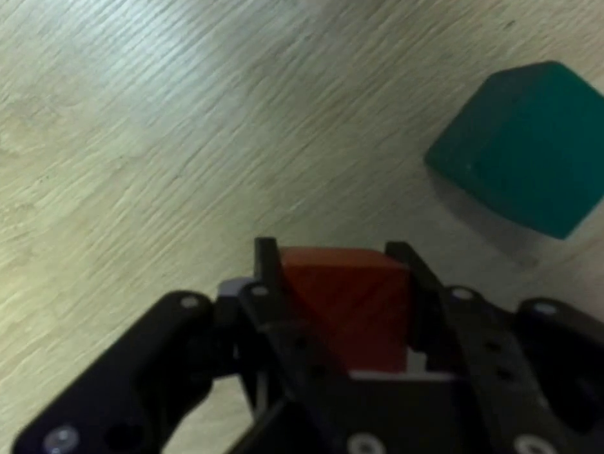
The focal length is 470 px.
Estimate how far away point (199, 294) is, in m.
0.123
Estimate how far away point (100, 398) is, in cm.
8.7
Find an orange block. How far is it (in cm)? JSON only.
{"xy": [353, 303], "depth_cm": 14.1}
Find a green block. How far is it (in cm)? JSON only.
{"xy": [561, 147], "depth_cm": 17.6}
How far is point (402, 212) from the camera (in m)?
0.232
